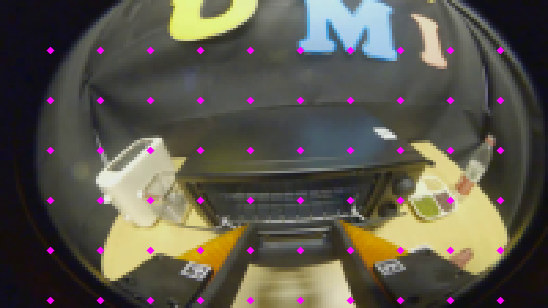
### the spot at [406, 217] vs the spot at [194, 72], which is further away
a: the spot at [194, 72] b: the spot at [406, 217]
a

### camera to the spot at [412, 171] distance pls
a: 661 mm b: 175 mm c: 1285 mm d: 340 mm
b

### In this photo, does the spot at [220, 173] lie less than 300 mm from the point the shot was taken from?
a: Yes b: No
a

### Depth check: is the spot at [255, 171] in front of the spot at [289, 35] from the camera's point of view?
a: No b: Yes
b

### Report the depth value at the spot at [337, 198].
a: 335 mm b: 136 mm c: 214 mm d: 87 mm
a

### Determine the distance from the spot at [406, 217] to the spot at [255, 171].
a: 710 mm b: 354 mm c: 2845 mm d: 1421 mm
b

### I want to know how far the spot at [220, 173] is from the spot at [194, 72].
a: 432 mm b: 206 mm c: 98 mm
a

